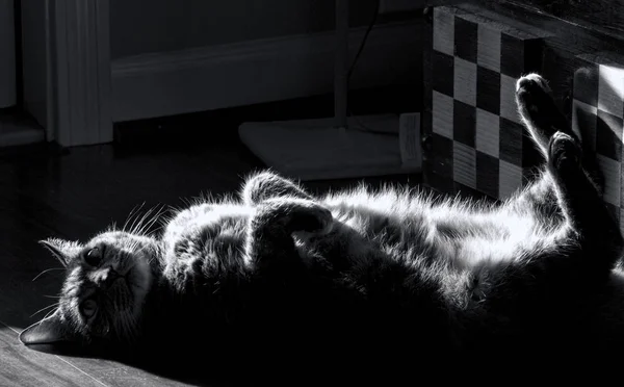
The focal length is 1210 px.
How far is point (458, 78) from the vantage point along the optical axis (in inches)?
104

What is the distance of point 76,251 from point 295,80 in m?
1.54

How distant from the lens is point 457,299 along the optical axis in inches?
79.7

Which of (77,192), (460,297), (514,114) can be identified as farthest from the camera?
(77,192)

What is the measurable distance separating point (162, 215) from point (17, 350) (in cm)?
69

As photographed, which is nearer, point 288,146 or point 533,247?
point 533,247

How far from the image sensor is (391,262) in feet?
6.73

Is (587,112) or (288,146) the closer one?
(587,112)

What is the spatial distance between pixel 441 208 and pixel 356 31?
4.79 ft

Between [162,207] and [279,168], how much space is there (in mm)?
369

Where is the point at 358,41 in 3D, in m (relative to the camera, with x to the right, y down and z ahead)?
(0.14, -0.46, 3.68)

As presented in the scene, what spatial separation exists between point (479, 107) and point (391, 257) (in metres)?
0.63

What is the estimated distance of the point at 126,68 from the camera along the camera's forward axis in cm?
338

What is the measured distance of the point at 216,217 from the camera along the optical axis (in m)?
2.18

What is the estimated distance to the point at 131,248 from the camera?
2166mm

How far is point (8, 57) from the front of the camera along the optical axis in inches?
135

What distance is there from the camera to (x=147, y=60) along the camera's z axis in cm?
341

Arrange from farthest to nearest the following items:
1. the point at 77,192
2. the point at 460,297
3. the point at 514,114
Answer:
the point at 77,192
the point at 514,114
the point at 460,297

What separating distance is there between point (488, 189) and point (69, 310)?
96 centimetres

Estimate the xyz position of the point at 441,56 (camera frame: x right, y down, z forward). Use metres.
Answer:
(0.28, -0.30, 2.66)

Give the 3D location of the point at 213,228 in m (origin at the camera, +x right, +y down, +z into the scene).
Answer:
(-0.17, 0.06, 2.15)

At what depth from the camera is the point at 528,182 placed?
2459mm

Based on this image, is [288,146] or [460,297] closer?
[460,297]
